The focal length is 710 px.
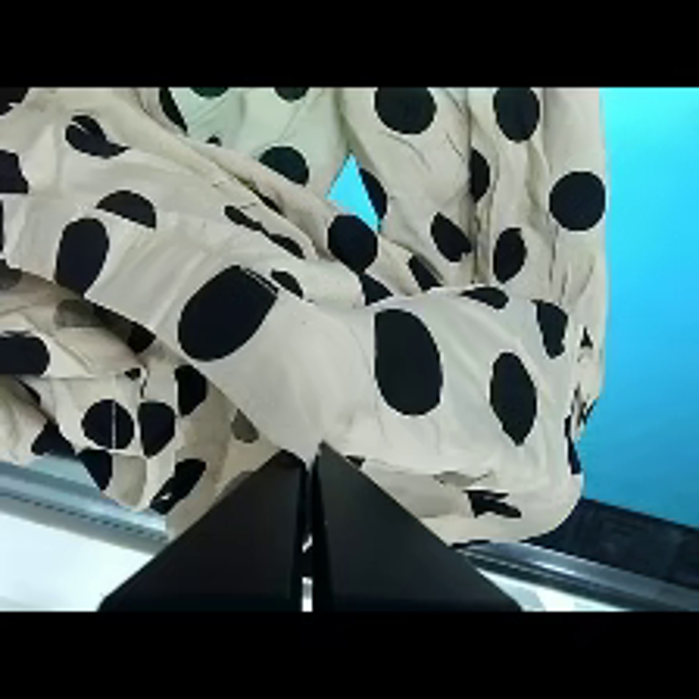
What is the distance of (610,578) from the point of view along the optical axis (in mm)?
416

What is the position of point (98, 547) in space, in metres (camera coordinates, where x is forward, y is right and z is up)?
(0.453, -0.129, -0.101)

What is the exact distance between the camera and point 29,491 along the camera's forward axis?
17.76 inches

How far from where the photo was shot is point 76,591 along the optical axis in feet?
1.521

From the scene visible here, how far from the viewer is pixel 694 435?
0.379 meters

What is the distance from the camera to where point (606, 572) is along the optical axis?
0.415 meters

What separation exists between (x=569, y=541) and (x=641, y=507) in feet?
0.142

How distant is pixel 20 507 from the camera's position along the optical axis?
17.84 inches

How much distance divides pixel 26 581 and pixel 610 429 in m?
0.369

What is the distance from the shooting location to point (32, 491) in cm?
45.1

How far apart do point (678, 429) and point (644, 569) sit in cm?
8.9

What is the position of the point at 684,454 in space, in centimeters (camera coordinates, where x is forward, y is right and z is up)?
(38.3, 20.4, -3.5)

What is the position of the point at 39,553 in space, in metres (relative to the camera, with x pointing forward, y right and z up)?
(0.459, -0.169, -0.106)

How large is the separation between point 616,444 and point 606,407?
23mm

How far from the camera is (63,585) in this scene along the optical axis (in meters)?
0.463

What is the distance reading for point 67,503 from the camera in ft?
1.483

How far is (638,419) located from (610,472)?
3.4cm

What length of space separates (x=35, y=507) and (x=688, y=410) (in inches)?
15.09
